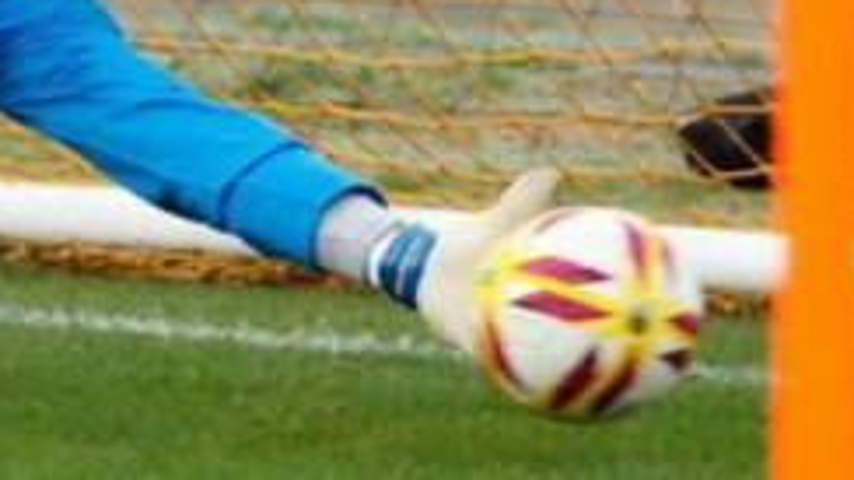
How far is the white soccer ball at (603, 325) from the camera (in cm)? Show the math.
Edges: (474, 309), (705, 309)
Physical size ≈ 25.1 cm
Apparent size = 705 - 474 = 231 px
Focal length ≈ 9460 px
Depth = focal length * physical size / apparent size = 9460 * 25.1 / 231 = 1027.9 cm
